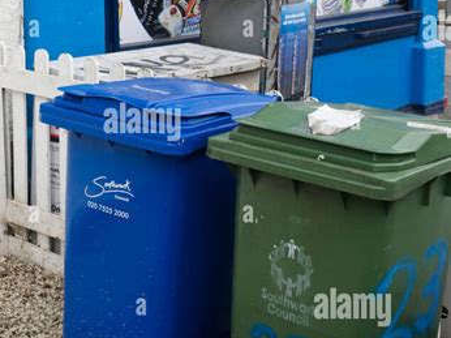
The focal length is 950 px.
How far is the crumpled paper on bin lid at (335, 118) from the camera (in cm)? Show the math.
Edges: (307, 117), (360, 125)
True size ≈ 16.7 cm
Size in the image = √((360 − 307)² + (125 − 117)²) = 54 px
Distance from the camera = focal length × true size / size in the image = 950 × 16.7 / 54 = 293.8 cm
